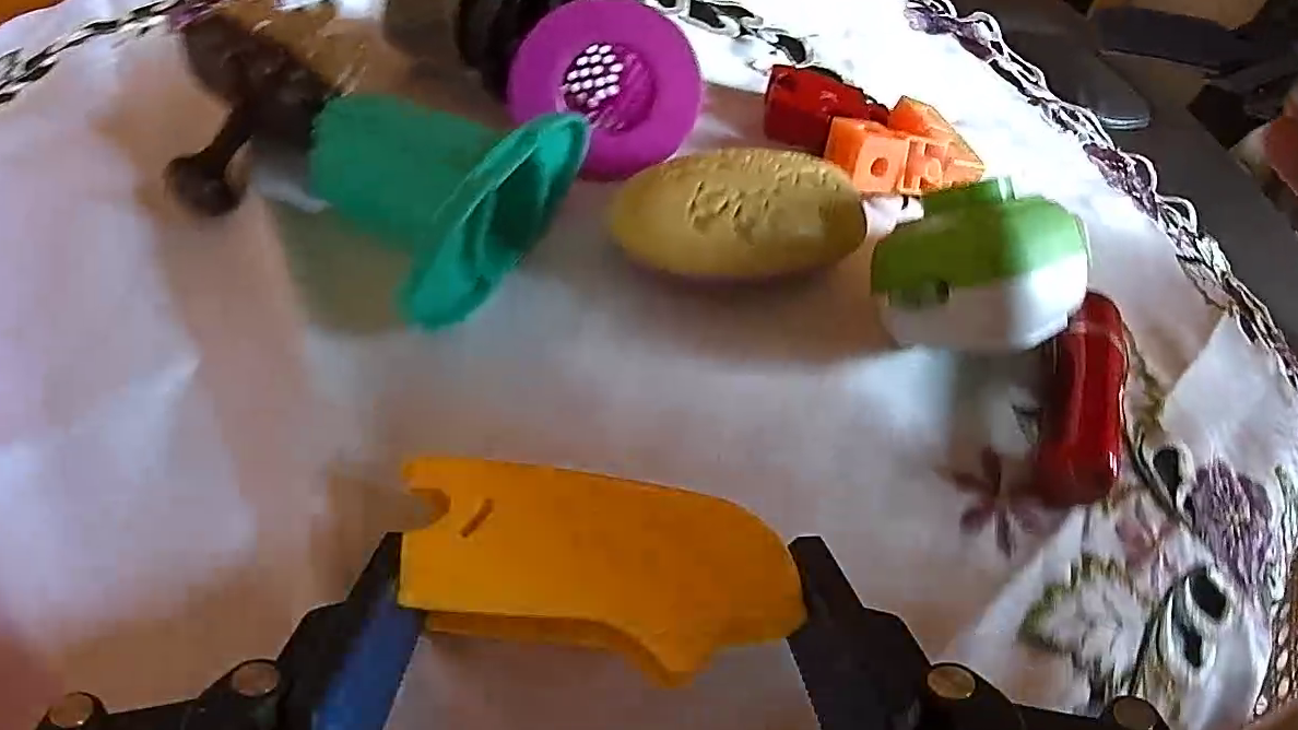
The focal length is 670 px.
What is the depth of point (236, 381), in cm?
13.6
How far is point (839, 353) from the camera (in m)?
0.165
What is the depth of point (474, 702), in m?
0.107
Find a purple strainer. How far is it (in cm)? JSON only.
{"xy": [609, 60], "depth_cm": 17.9}
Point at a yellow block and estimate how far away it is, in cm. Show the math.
Location: (651, 573)
Edge pixels: (585, 645), (615, 479)
Apparent span = sqrt((615 - 585)**2 + (645 - 479)**2) = 169 px
True span ~ 2.7 cm
Distance from the camera = focal length * true span / apparent span = 670 * 2.7 / 169 = 10.7 cm
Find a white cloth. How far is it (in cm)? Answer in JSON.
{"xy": [160, 421], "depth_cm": 12.7}
